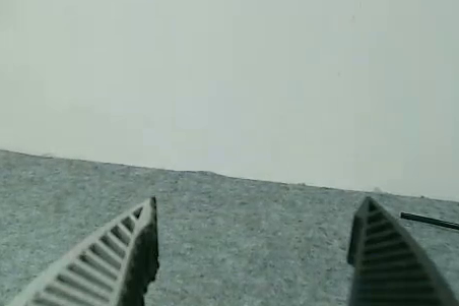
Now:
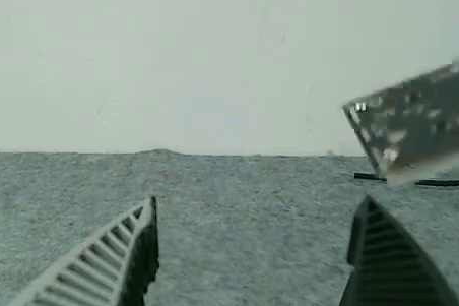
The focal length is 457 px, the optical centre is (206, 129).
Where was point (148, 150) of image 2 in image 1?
[194, 171]
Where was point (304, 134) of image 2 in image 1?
[350, 168]
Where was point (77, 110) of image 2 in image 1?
[131, 124]
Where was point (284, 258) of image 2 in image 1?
[325, 291]
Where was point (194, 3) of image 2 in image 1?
[254, 32]
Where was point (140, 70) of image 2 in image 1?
[195, 91]
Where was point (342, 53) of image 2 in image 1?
[397, 91]
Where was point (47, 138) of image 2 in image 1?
[99, 148]
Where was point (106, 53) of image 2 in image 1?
[164, 72]
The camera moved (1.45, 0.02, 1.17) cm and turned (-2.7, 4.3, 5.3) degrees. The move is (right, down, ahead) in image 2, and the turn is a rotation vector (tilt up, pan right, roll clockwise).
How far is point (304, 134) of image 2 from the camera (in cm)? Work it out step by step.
In image 1: (350, 168)
Lens distortion: small
Corrected for the turn = (350, 168) rotated by (2.7, -4.3, -5.3) degrees = (315, 134)
Disparity in x = 315 - 304 = 11 px
Pixels from centre = 315 - 206 = 109 px
Depth = (focal length * move right - pixels from centre * move ahead) / disparity = (457 * 1.45 - 109 * 1.17) / 11 = (662.65 - 127.53) / 11 = 535.12 / 11 = 48.6 cm
